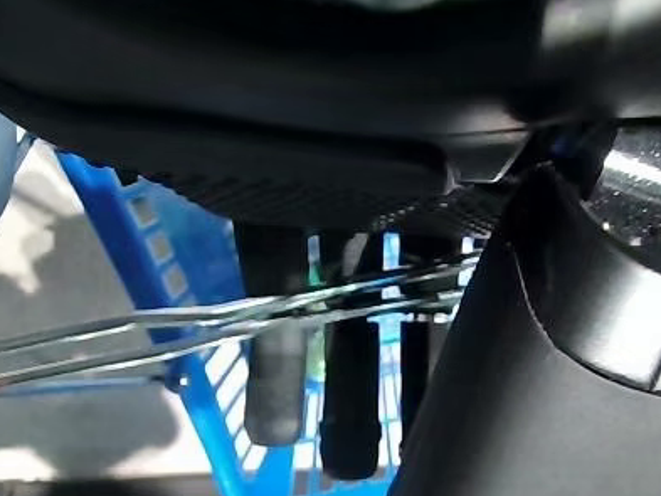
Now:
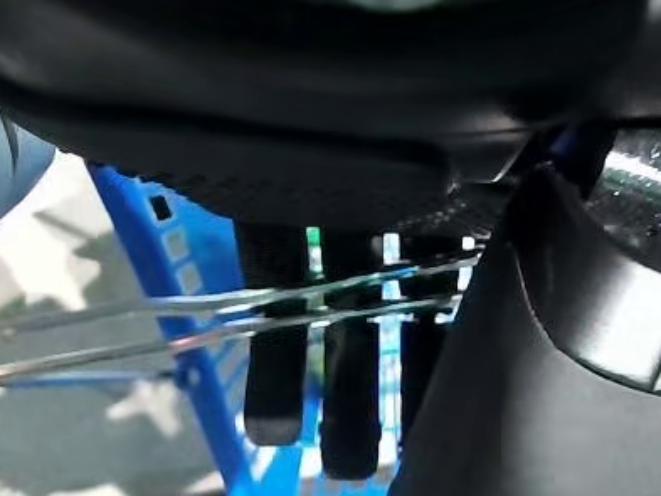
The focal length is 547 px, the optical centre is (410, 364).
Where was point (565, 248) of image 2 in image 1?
on the gripper
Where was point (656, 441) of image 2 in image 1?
on the gripper
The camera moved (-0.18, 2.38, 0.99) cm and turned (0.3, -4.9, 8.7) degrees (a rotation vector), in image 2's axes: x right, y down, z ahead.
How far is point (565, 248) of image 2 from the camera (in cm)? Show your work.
Same point in image 1: it moves with the camera, so can't triangulate
Depth ≈ 5.7 cm
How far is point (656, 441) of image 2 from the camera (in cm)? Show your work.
Same point in image 1: it moves with the camera, so can't triangulate
Depth ≈ 6.1 cm
